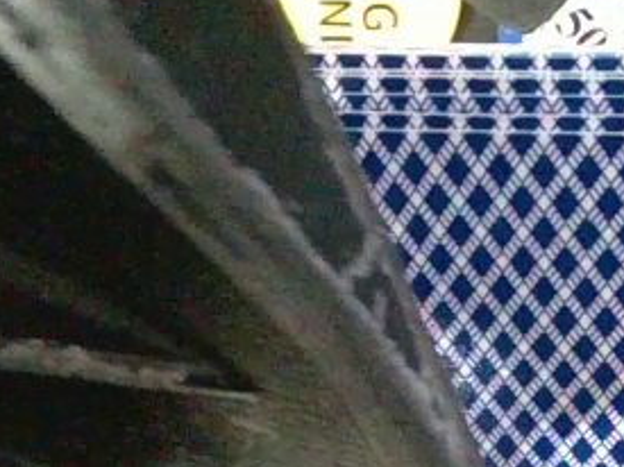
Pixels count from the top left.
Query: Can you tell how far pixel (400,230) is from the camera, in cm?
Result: 9.5
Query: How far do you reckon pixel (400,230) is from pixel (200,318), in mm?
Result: 39
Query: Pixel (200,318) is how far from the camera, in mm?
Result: 59
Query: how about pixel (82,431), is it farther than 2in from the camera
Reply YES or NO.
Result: YES
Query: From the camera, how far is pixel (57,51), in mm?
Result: 41
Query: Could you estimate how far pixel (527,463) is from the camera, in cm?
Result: 10.0
